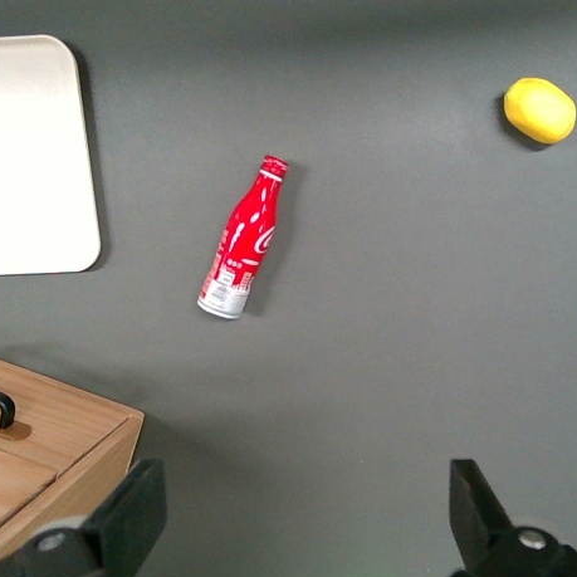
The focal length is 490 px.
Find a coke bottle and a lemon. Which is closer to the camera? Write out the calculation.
Coke bottle: pixel (244, 257), depth ≈ 55.1 cm
Lemon: pixel (538, 109), depth ≈ 49.8 cm
Comparison: 49.8 < 55.1
Closer to the camera: lemon
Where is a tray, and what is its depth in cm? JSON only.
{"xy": [0, 157], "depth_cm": 57.0}
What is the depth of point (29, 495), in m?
0.39
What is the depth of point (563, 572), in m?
0.09
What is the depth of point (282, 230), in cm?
58.0
